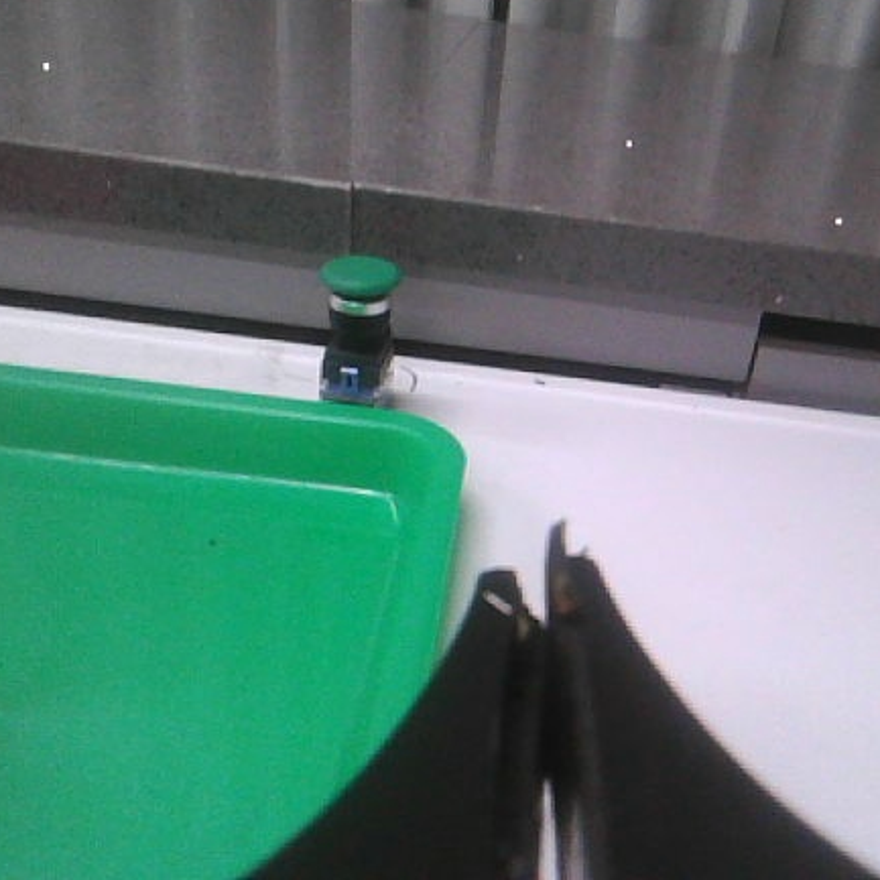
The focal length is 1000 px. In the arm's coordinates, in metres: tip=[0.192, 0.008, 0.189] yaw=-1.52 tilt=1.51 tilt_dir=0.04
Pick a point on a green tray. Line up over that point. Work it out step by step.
Green tray: at (163, 637)
Spot straight below the gripper: below the image
Offset right in the image ~ -0.116 m
Offset up in the image ~ 0.185 m
Image right, in the arm's axes = (cos(yaw), sin(yaw)) = (cos(-1.52), sin(-1.52)) = (0.051, -0.999)
Image up, in the arm's axes = (-sin(yaw), cos(yaw)) = (0.999, 0.051)
Move = offset right * image right + offset up * image up = -0.116 * (0.051, -0.999) + 0.185 * (0.999, 0.051) = (0.179, 0.125) m
Goal = tip + move = (0.192, 0.008) + (0.179, 0.125) = (0.371, 0.133) m
Distance to move = sqrt(0.179**2 + 0.125**2) = 0.218 m
Lined up before moving (within 0.02 m)? 0.218 >= 0.02, so no
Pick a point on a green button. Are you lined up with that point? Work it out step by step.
Green button: at (360, 324)
Spot straight below the gripper: below the image
Offset right in the image ~ -0.072 m
Offset up in the image ~ 0.341 m
Image right, in the arm's axes = (cos(yaw), sin(yaw)) = (cos(-1.52), sin(-1.52)) = (0.051, -0.999)
Image up, in the arm's axes = (-sin(yaw), cos(yaw)) = (0.999, 0.051)
Move = offset right * image right + offset up * image up = -0.072 * (0.051, -0.999) + 0.341 * (0.999, 0.051) = (0.337, 0.089) m
Goal = tip + move = (0.192, 0.008) + (0.337, 0.089) = (0.529, 0.097) m
Distance to move = sqrt(0.337**2 + 0.089**2) = 0.349 m
Lined up (within 0.02 m)? 0.349 >= 0.02, so no
